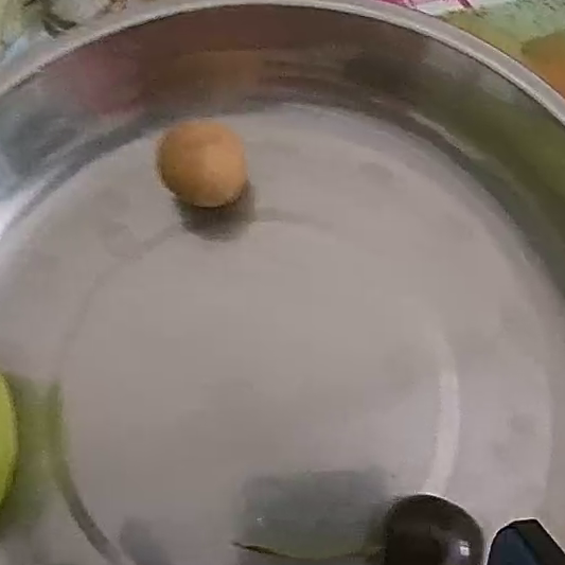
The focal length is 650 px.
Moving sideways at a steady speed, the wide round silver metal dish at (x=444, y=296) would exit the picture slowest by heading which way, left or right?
left

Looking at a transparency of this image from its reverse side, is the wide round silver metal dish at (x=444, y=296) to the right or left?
left

